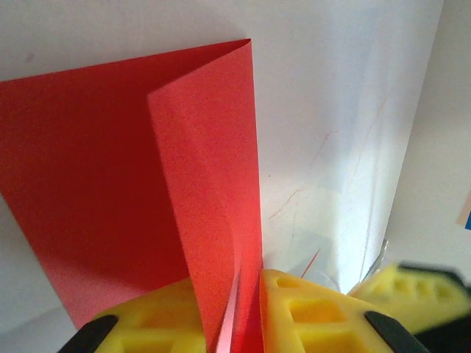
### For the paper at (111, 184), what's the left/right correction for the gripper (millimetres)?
It's 39 mm left.

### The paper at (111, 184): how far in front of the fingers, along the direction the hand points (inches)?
0.3 in forward.

